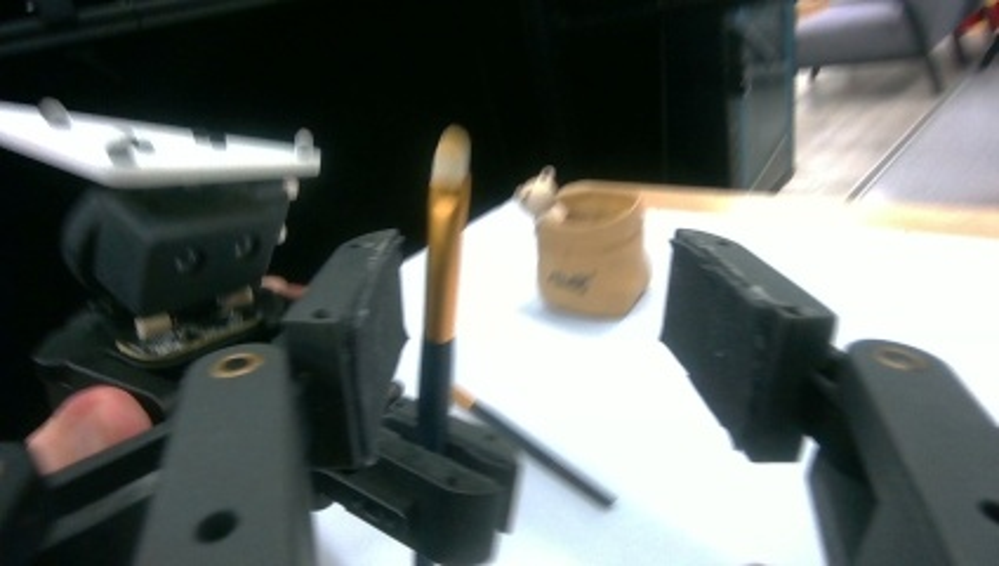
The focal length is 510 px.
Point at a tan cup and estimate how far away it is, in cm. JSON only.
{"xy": [592, 244], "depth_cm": 34.1}
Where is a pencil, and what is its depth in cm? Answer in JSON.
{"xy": [467, 402], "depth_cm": 32.2}
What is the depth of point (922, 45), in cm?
259.0
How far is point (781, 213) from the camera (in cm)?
48.4
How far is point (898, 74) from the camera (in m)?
3.098
